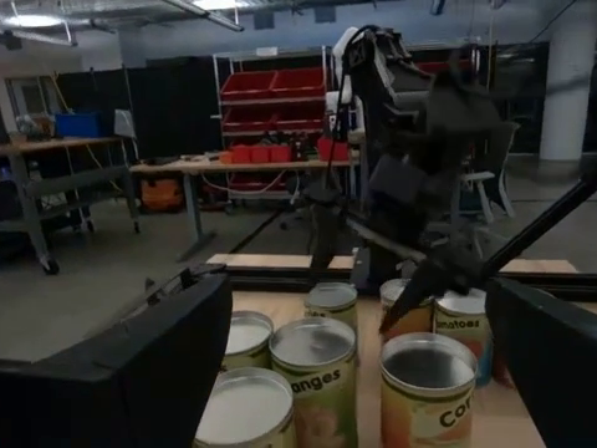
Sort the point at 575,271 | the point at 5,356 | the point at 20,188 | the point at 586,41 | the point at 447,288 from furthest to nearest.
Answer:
the point at 586,41 > the point at 20,188 > the point at 5,356 > the point at 575,271 > the point at 447,288

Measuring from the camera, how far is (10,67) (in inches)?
185.92

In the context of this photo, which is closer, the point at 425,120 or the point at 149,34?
the point at 425,120

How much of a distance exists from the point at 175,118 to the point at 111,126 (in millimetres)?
567

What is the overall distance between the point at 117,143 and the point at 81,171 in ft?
1.317

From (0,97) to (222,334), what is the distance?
224.07 inches

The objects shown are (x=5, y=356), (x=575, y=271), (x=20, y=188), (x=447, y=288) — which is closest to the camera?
(x=447, y=288)

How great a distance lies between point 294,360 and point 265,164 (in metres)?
2.608

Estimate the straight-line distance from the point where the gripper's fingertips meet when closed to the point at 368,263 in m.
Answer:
0.645

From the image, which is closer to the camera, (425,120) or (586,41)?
(425,120)

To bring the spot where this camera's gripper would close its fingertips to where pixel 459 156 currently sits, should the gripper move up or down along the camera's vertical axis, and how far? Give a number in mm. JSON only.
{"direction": "up", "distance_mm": 83}

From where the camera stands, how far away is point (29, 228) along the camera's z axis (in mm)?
3171

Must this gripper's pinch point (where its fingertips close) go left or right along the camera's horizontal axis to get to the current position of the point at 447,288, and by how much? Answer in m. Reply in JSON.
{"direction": "right", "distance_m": 0.116}

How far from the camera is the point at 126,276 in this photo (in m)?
2.923

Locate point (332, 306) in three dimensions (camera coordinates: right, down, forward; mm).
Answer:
(40, 95, 462)

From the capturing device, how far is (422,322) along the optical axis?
45.4cm

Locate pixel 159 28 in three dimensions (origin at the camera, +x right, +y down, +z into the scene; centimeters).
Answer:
(-160.4, -228.1, 483.2)

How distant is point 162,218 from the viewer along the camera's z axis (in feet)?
14.447

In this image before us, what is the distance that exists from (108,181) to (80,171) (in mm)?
339

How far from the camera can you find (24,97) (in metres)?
4.643

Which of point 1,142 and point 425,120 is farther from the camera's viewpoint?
point 1,142

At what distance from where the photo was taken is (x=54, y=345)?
2139 mm

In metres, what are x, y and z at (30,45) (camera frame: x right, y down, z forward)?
(-2.937, -1.964, 4.676)

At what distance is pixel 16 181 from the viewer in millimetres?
3106

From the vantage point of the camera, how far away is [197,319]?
84 millimetres

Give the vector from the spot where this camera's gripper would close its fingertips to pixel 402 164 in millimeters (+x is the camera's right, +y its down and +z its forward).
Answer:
(69, -70, 229)

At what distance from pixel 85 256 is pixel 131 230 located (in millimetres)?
651
